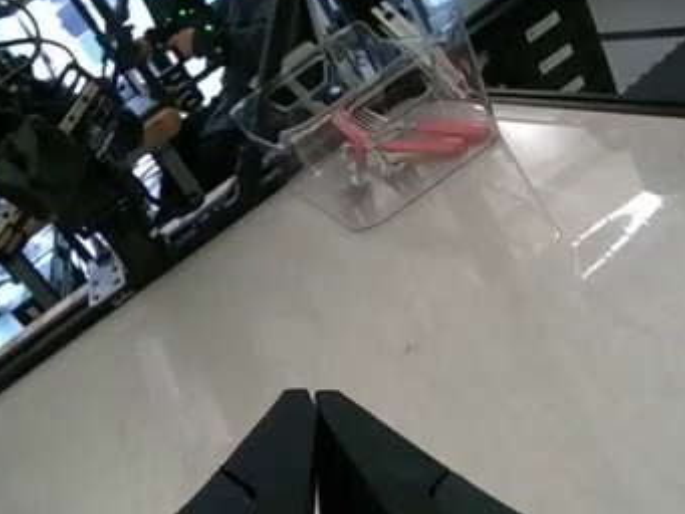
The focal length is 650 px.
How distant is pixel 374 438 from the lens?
85mm

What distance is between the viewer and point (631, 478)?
0.976 ft

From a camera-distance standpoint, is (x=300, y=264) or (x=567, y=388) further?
(x=300, y=264)

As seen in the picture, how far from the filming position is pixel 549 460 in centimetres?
31.5

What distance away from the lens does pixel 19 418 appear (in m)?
0.433

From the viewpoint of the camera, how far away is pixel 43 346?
1.753 feet

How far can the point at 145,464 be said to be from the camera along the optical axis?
0.361 m

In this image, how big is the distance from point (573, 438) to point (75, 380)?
34.6 cm

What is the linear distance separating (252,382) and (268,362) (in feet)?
0.082

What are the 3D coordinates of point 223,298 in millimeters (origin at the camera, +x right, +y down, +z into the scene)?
(-104, 36, 557)

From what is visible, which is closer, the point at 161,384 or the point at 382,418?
the point at 382,418

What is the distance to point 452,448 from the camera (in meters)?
0.334

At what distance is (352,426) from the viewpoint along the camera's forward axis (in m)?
0.089

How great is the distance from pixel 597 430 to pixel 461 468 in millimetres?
69

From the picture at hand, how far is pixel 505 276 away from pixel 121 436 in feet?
0.964

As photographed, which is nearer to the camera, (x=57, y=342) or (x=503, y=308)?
(x=503, y=308)

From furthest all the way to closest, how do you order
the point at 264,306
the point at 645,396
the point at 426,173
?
the point at 426,173
the point at 264,306
the point at 645,396

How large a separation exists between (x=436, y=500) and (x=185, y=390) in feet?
1.264

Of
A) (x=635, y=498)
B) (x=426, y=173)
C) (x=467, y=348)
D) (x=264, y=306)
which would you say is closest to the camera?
(x=635, y=498)

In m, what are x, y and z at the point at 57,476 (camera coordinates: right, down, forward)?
(-0.172, 0.132, 0.364)

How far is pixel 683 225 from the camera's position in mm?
467

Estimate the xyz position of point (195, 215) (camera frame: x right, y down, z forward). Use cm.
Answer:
(-16.5, -4.6, 72.0)

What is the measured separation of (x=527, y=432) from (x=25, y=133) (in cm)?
48.9
